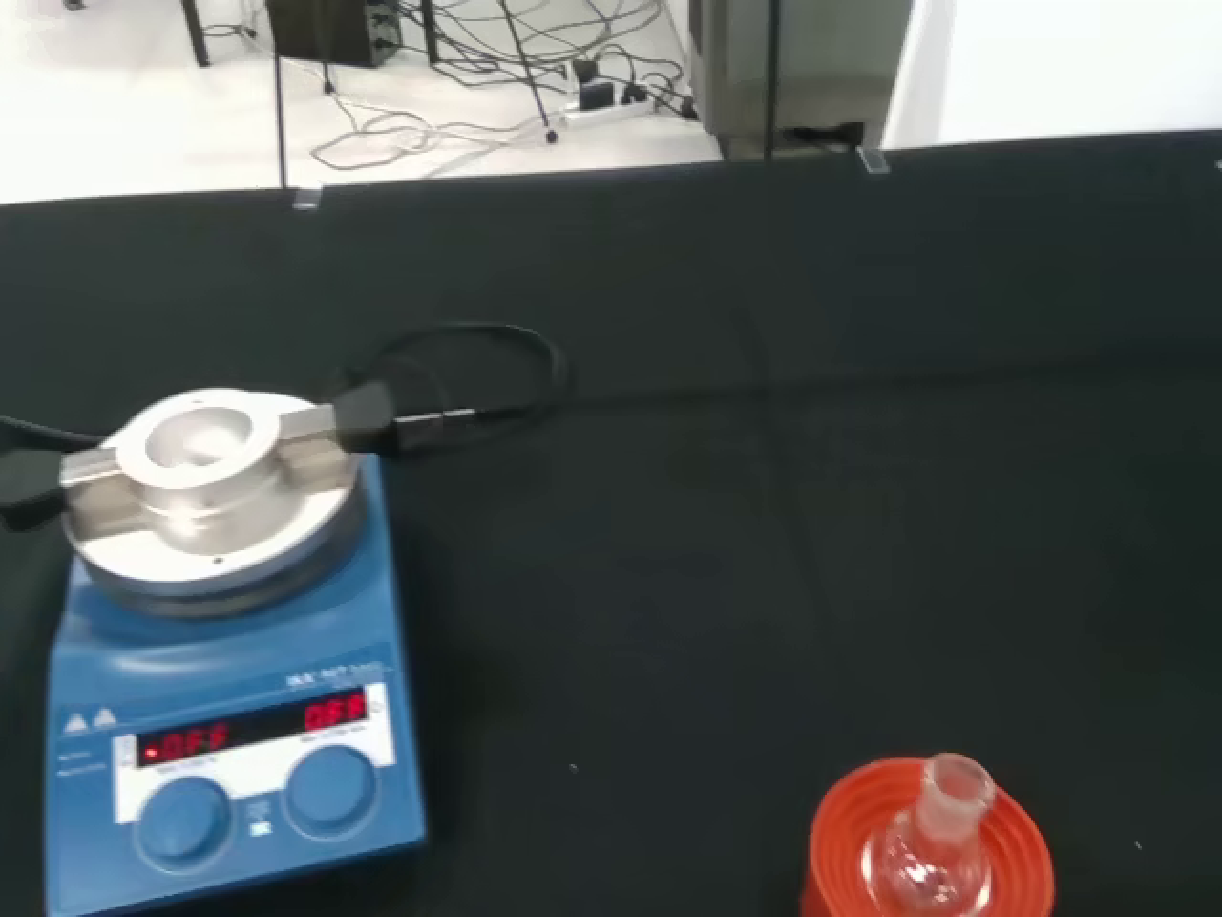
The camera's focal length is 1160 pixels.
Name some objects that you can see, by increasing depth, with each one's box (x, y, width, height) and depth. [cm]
clear glass flask: [861, 753, 136, 164]; 45.6 cm
orange plastic holder: [802, 758, 252, 159]; 49.2 cm
blue hotplate stirrer: [46, 390, 380, 527]; 53.7 cm
white power strip: [561, 99, 94, 29]; 271.3 cm

